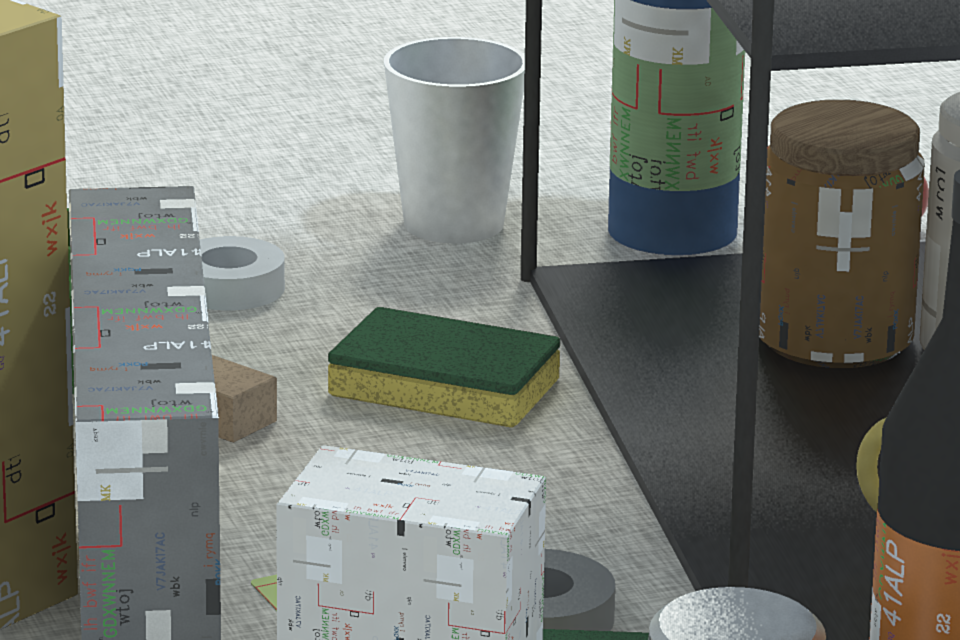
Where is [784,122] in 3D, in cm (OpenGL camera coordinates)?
(16.3, 10.6, -219.1)

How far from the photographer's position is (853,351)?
219.7 centimetres

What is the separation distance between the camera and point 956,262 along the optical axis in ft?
5.485

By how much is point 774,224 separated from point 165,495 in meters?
0.553

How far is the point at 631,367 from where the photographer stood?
2204mm

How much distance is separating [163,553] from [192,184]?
734 mm

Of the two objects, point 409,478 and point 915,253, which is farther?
point 915,253

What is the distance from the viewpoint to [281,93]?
2.602 meters

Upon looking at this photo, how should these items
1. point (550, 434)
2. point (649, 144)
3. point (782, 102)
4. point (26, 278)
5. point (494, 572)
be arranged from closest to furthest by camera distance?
point (494, 572)
point (26, 278)
point (550, 434)
point (649, 144)
point (782, 102)

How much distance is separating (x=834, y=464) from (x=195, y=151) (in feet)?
1.875

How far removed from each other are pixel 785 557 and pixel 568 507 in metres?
0.124

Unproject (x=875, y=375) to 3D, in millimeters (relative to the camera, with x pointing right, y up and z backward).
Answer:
(212, -30, -2199)

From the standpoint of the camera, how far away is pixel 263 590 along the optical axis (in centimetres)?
197.4

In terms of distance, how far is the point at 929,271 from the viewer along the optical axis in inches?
86.48

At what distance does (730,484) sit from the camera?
207.3cm

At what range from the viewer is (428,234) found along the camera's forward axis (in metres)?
2.380

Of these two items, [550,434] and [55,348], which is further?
[550,434]
